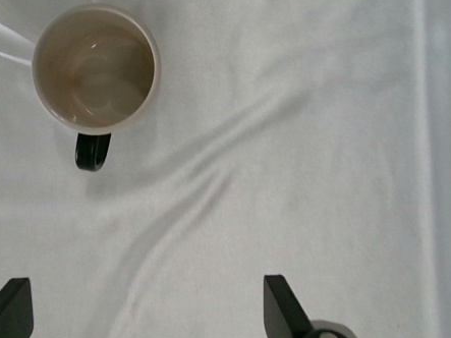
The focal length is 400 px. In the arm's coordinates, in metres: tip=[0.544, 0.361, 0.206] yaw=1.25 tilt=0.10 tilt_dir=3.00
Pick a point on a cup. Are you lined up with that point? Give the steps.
Cup: at (96, 64)
Where the gripper would land: (165, 198)
Offset right in the picture ≈ -0.062 m
Offset up in the picture ≈ 0.125 m
Picture right, in the arm's axes = (cos(yaw), sin(yaw)) = (cos(1.25), sin(1.25)) = (0.315, 0.949)
Picture up, in the arm's axes = (-sin(yaw), cos(yaw)) = (-0.949, 0.315)
Move = offset right · picture right + offset up · picture up = -0.062 · (0.315, 0.949) + 0.125 · (-0.949, 0.315) = (-0.138, -0.019) m
Target = tip + move = (0.544, 0.361) + (-0.138, -0.019) = (0.406, 0.342) m
Distance to move = √((-0.138)² + (-0.019)²) = 0.139 m
Lined up (within 0.02 m)? 0.139 ≥ 0.02, so no
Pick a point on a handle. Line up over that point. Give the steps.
Handle: at (92, 151)
Where the gripper would land: (165, 198)
Offset right in the picture ≈ -0.058 m
Offset up in the picture ≈ 0.047 m
Picture right, in the arm's axes = (cos(yaw), sin(yaw)) = (cos(1.25), sin(1.25)) = (0.315, 0.949)
Picture up, in the arm's axes = (-sin(yaw), cos(yaw)) = (-0.949, 0.315)
Move = offset right · picture right + offset up · picture up = -0.058 · (0.315, 0.949) + 0.047 · (-0.949, 0.315) = (-0.063, -0.040) m
Target = tip + move = (0.544, 0.361) + (-0.063, -0.040) = (0.481, 0.321) m
Distance to move = √((-0.063)² + (-0.040)²) = 0.075 m
Lined up already (within 0.02 m)? 0.075 ≥ 0.02, so no
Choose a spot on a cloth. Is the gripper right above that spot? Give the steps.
Cloth: at (301, 151)
Where the gripper would land: (165, 198)
Offset right in the picture ≈ 0.128 m
Offset up in the picture ≈ 0.043 m
Picture right, in the arm's axes = (cos(yaw), sin(yaw)) = (cos(1.25), sin(1.25)) = (0.315, 0.949)
Picture up, in the arm's axes = (-sin(yaw), cos(yaw)) = (-0.949, 0.315)
Move = offset right · picture right + offset up · picture up = 0.128 · (0.315, 0.949) + 0.043 · (-0.949, 0.315) = (0.000, 0.135) m
Target = tip + move = (0.544, 0.361) + (0.000, 0.135) = (0.544, 0.496) m
Distance to move = √(0.000² + 0.135²) = 0.135 m
Lined up (within 0.02 m)? 0.135 ≥ 0.02, so no
